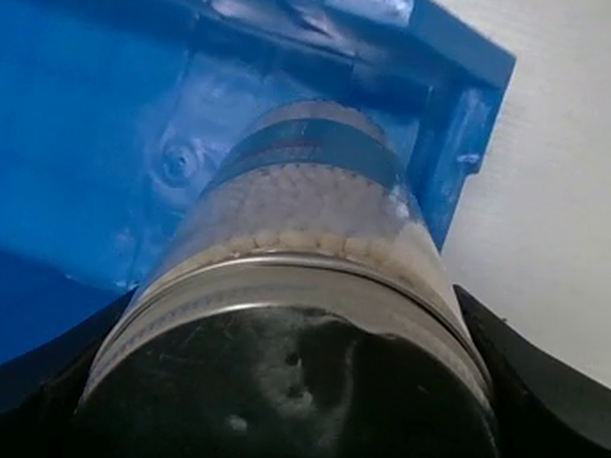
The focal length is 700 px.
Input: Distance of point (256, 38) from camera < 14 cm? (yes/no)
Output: no
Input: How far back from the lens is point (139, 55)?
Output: That's 29.7 cm.
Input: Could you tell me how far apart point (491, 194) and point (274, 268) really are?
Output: Looks like 22.2 cm.
